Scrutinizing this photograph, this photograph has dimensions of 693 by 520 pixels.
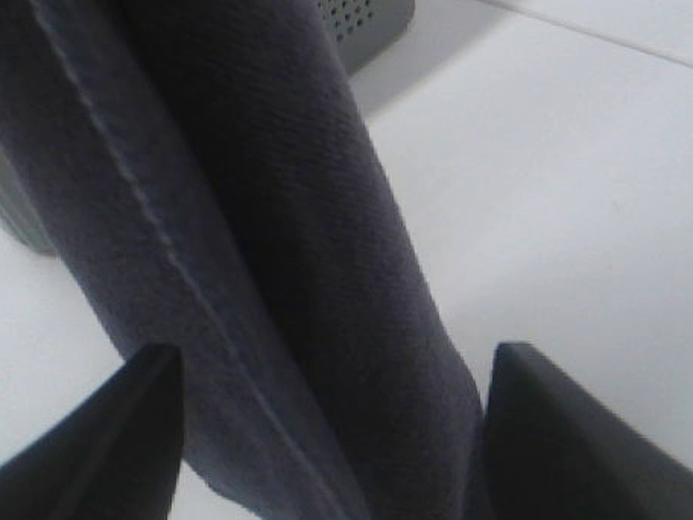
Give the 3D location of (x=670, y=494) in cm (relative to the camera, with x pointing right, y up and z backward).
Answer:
(3.2, -2.3, -7.9)

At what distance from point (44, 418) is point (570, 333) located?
0.882ft

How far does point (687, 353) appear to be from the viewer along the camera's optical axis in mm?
345

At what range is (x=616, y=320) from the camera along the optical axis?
36.4cm

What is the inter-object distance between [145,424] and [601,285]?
31.9 centimetres

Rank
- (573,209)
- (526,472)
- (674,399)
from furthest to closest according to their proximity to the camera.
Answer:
1. (573,209)
2. (674,399)
3. (526,472)

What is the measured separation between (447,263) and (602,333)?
0.088m

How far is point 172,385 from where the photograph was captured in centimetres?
11.0

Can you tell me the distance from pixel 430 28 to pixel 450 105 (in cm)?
10.4

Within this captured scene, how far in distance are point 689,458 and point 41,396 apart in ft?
1.032

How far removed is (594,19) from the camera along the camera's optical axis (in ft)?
1.753

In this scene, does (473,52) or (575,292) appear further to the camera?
(473,52)

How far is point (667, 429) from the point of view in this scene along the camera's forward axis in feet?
1.063

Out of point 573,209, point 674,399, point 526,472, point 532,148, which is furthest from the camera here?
point 532,148

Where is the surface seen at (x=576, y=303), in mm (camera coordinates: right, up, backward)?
(112, -21, -376)

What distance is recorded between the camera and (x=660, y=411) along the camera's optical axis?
13.00 inches

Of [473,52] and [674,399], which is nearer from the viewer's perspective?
[674,399]

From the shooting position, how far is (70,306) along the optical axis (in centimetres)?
45.5

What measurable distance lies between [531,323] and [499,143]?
0.139 meters

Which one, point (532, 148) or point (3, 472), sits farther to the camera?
point (532, 148)

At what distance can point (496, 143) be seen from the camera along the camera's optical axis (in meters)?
0.469

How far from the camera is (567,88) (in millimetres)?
488

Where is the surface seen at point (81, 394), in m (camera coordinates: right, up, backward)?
(-0.140, -0.070, -0.407)
